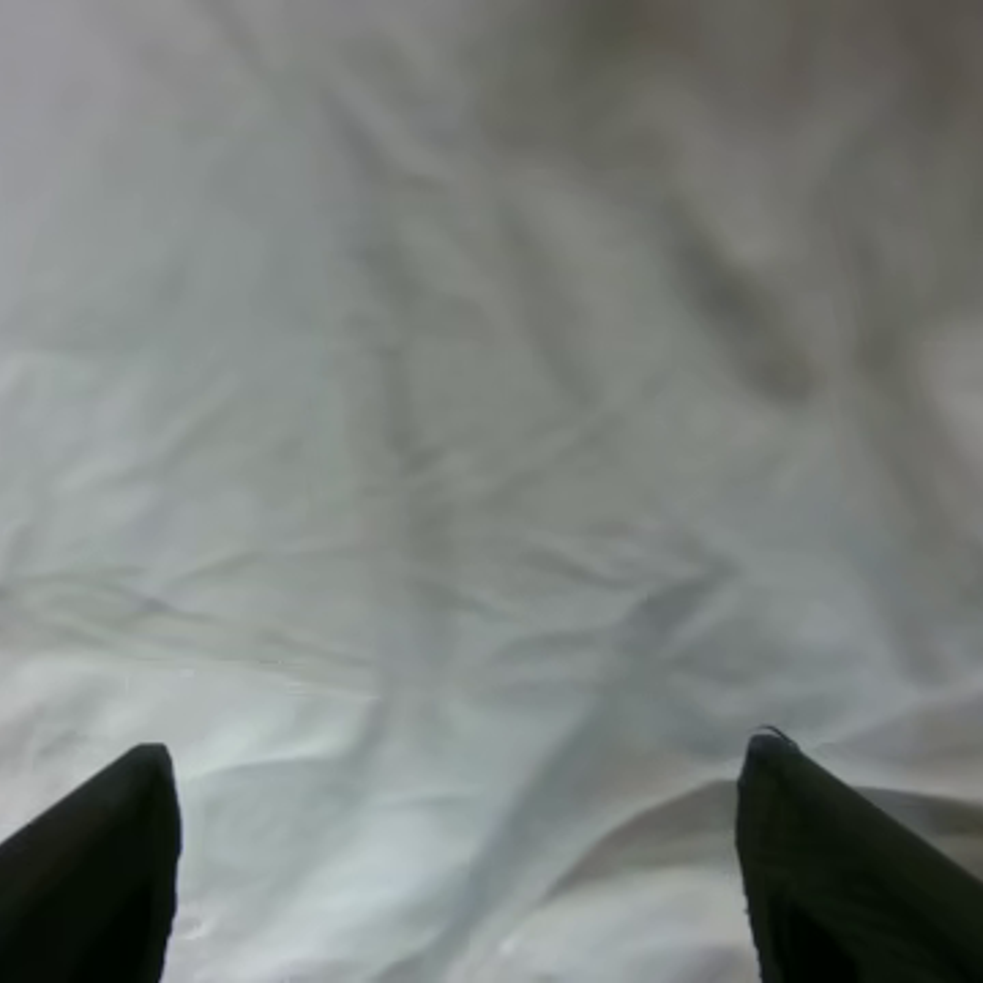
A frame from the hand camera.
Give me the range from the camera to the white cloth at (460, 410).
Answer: 17.3 cm
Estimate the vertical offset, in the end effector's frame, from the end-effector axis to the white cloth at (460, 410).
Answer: 1.3 cm up
